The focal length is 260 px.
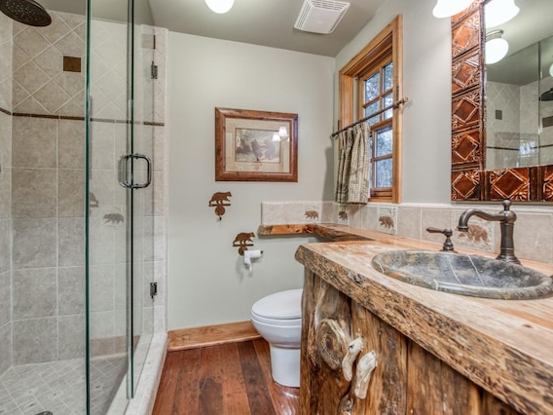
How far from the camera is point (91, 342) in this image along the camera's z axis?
995 millimetres

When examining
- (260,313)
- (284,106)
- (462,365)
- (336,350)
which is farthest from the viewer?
(284,106)

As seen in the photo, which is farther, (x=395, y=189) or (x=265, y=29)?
(x=265, y=29)

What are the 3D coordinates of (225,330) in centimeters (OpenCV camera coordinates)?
(-39, 95, 202)

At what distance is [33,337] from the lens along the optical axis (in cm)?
162

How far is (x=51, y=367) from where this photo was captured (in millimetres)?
1596

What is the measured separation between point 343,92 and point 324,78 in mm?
241

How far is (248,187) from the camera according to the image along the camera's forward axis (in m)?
2.09

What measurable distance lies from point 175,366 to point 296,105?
2.12 m

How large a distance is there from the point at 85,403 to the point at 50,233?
104 cm

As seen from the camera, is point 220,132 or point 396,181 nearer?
point 396,181

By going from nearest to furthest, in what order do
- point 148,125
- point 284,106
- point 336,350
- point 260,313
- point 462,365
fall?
point 462,365 → point 336,350 → point 260,313 → point 148,125 → point 284,106

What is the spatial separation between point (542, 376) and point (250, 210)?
6.20 ft

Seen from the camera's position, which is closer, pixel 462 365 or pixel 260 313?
pixel 462 365

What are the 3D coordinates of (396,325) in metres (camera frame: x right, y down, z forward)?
(0.25, 0.24, 0.53)

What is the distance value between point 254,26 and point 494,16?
1431mm

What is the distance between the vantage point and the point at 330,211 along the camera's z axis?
7.47 feet

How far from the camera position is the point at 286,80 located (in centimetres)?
216

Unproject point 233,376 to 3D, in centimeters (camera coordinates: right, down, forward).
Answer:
(-26, 104, 160)

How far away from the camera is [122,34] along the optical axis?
1430mm

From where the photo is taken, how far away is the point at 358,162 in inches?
69.7

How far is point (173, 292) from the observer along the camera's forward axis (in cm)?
197

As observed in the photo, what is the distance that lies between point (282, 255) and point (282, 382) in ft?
3.00
